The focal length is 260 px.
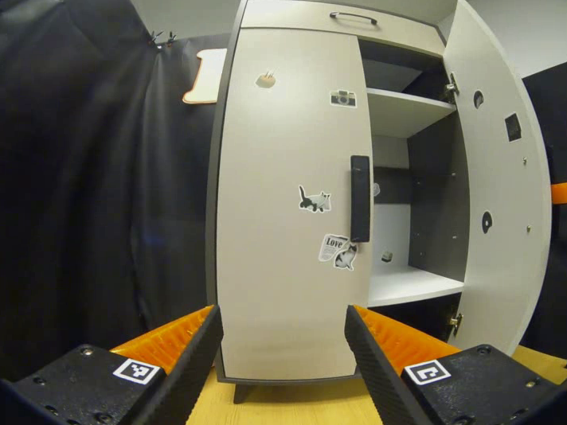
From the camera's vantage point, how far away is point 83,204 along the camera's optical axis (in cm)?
53.9

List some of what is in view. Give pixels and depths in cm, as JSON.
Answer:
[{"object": "pale shoe cabinet", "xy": [286, 290], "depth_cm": 39.3}, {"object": "black vertical handle", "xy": [360, 198], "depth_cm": 36.5}]

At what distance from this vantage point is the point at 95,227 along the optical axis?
1.948ft

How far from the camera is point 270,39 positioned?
392 mm

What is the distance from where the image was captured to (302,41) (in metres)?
0.395

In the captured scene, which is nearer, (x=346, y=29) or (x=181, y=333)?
(x=181, y=333)

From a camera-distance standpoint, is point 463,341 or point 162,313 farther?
point 162,313

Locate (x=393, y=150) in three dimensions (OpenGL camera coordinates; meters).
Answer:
(0.332, 0.209, -0.691)

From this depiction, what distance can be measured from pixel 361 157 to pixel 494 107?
30.6cm

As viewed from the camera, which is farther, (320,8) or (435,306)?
(435,306)

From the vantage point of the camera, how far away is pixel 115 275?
67.3 centimetres

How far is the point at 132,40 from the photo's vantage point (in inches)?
23.11

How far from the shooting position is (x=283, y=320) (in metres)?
0.393

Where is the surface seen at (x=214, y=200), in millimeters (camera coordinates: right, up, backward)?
(-107, 21, -383)

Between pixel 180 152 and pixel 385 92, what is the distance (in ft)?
2.219

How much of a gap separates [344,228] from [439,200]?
1.098ft

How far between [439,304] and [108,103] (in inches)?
43.75

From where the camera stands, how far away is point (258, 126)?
1.273ft
